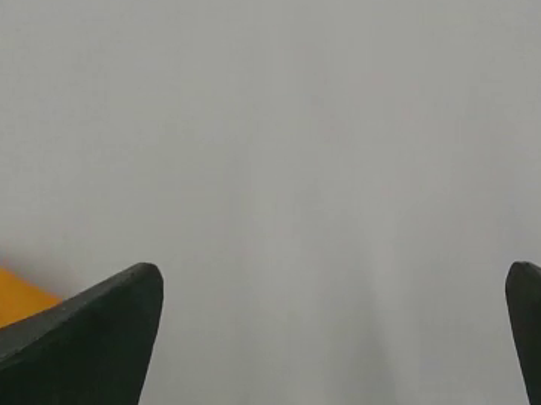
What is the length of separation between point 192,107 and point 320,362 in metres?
0.16

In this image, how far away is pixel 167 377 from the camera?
0.872 ft

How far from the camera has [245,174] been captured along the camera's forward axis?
0.31m

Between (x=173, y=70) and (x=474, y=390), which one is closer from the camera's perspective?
(x=474, y=390)

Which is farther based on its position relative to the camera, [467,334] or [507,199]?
[507,199]

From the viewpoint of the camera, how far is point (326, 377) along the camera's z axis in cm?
26.0

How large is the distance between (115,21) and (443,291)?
256mm

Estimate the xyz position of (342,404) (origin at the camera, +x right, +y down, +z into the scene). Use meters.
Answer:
(0.032, 0.089, 0.254)

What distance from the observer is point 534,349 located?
0.12 meters

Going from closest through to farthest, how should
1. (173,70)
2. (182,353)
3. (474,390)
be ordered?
(474,390) < (182,353) < (173,70)

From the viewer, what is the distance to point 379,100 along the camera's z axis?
1.080ft

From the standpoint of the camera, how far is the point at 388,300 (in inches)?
10.78

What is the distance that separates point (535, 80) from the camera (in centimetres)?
32.8

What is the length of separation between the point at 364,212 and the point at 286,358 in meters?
0.08

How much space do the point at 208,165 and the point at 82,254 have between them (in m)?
0.08

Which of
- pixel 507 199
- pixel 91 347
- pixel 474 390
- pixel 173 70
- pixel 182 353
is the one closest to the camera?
pixel 91 347

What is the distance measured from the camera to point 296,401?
25.6 cm

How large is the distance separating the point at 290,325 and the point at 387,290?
4.9 centimetres

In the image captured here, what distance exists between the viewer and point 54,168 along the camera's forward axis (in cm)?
32.5

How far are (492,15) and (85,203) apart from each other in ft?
0.88

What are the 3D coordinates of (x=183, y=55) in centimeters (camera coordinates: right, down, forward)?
(-5.1, -8.8, 35.5)

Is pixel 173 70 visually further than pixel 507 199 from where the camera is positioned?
Yes

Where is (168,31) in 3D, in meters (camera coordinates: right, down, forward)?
(-0.061, -0.105, 0.365)
